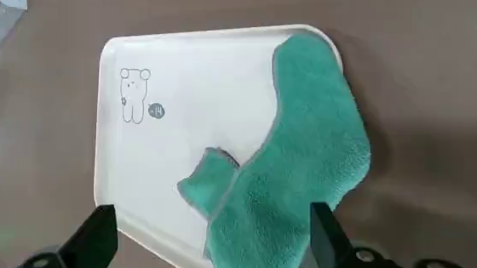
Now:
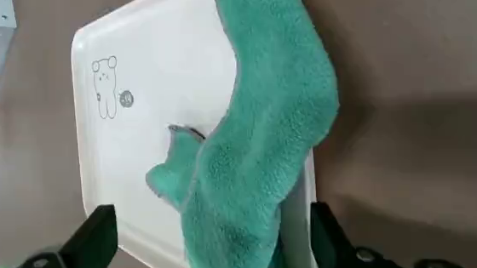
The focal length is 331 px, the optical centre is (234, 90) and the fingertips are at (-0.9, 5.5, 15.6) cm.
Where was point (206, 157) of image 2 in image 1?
[244, 183]
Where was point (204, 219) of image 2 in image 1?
[238, 231]
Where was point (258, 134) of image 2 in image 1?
[297, 176]
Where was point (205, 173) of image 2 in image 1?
[243, 196]
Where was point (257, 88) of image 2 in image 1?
[299, 137]
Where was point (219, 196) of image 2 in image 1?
[255, 216]
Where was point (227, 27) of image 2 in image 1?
[278, 86]
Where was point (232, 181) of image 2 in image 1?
[270, 207]
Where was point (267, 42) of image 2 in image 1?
[314, 107]
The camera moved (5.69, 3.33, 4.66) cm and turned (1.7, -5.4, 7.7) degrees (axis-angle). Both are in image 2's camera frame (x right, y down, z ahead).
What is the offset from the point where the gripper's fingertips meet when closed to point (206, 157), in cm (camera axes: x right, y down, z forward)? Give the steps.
Same point in image 1: (244, 183)
Lens distortion: small
Corrected for the turn = (244, 183) rotated by (-1.7, 5.4, -7.7) degrees = (289, 190)
Shift in x = 289 - 206 = 83 px
Pixels from centre = 289 - 234 = 55 px
Depth = (focal length × move right - pixels from centre × move ahead) / shift = (331 × 5.69 - 55 × 4.66) / 83 = (1883.39 - 256.3) / 83 = 1627.09 / 83 = 19.6 cm
Right of the camera = (x - centre x) × depth / focal length = (206 - 234) × 19.6 / 331 = -1.7 cm
Down from the camera = (y - centre y) × depth / focal length = (157 - 90) × 19.6 / 331 = 4.0 cm
From the fingertips = (right, down, depth) - fingertips = (-1.7, 4.0, 19.6) - (-0.9, 5.5, 15.6) = (-0.8, -1.5, 4.0) cm
If I closed now, would that point be between the fingertips? no
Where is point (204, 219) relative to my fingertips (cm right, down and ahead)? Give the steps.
Same point in image 1: (238, 231)
Lens distortion: small
Corrected for the turn = (238, 231) rotated by (-1.7, 5.4, -7.7) degrees = (290, 240)
Shift in x = 290 - 204 = 86 px
Pixels from centre = 290 - 234 = 56 px
Depth = (focal length × move right - pixels from centre × move ahead) / shift = (331 × 5.69 - 56 × 4.66) / 86 = (1883.39 - 260.96) / 86 = 1622.43 / 86 = 18.9 cm
Right of the camera = (x - centre x) × depth / focal length = (204 - 234) × 18.9 / 331 = -1.7 cm
Down from the camera = (y - centre y) × depth / focal length = (219 - 90) × 18.9 / 331 = 7.4 cm
From the fingertips = (right, down, depth) - fingertips = (-1.7, 7.4, 18.9) - (-0.9, 5.5, 15.6) = (-0.8, 1.9, 3.3) cm
If I closed now, would that point be between the fingertips? no
